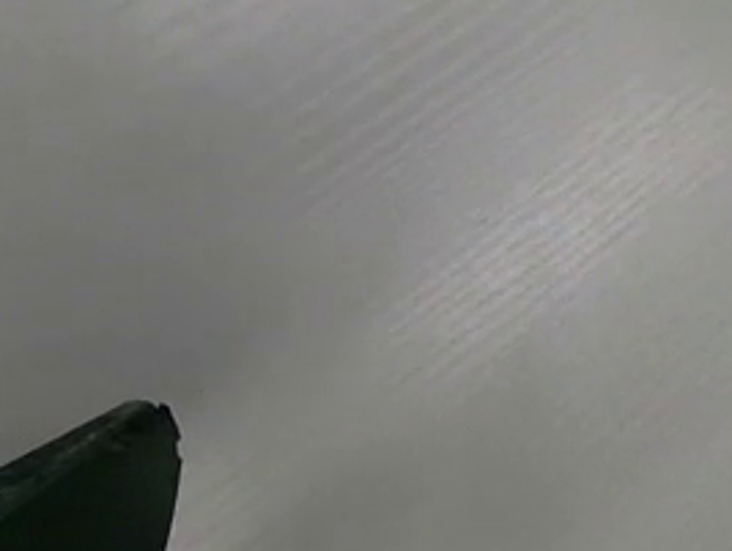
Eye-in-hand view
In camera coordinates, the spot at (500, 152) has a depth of 23.4 cm.
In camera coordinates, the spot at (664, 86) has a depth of 24.8 cm.
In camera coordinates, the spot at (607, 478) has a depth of 25.0 cm.
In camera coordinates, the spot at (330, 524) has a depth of 22.7 cm.
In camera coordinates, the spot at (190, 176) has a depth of 21.2 cm.
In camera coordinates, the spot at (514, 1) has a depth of 23.3 cm.
